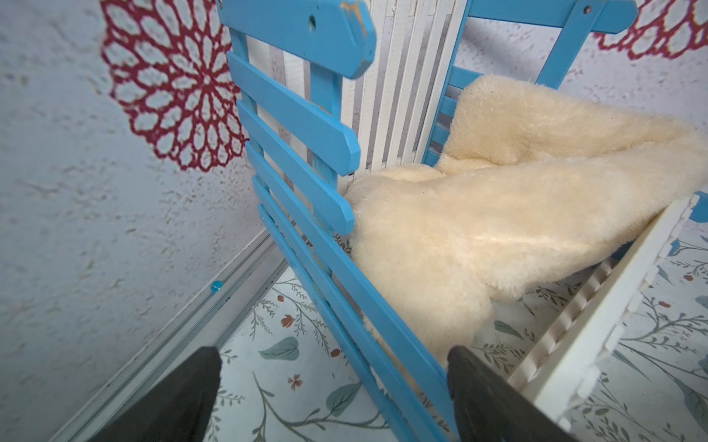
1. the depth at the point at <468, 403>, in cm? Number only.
8.3
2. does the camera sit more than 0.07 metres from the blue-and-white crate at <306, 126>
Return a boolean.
True
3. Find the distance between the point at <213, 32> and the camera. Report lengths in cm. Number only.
24.6
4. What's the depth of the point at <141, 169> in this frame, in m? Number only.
0.226
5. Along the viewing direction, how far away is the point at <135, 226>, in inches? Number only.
9.3
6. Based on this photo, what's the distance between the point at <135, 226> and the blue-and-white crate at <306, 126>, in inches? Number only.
8.3
